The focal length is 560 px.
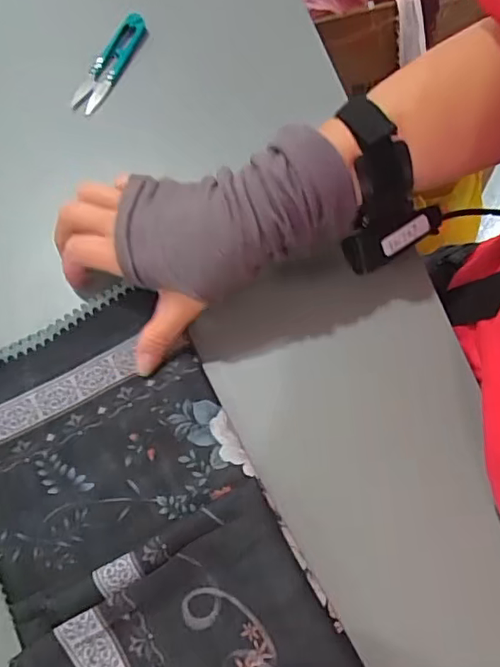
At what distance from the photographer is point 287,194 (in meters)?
0.35

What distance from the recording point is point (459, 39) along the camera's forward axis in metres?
0.36

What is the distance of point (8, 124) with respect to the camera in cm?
68.9

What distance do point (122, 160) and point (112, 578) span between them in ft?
1.91

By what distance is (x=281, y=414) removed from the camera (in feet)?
1.36

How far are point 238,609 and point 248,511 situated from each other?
0.06 metres

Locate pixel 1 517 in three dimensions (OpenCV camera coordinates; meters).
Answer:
(-0.160, 0.123, 0.373)

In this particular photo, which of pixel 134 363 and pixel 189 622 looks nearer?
pixel 189 622

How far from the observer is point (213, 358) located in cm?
41.3

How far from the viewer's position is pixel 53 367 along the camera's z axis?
16.44 inches

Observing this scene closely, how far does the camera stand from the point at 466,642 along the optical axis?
0.34m

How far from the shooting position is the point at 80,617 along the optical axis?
33.6 centimetres

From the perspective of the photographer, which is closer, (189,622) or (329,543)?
(189,622)

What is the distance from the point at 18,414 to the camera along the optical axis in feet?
1.32

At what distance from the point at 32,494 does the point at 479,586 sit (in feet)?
1.01

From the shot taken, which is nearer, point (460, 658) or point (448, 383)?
point (460, 658)

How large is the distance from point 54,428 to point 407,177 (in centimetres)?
29.6

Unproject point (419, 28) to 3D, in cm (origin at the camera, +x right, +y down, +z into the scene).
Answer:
(21.4, -37.3, 71.3)

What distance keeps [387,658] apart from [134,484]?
20.1 cm

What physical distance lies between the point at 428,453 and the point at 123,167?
576 millimetres

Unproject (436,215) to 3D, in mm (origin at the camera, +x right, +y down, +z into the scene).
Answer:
(141, -86, 415)
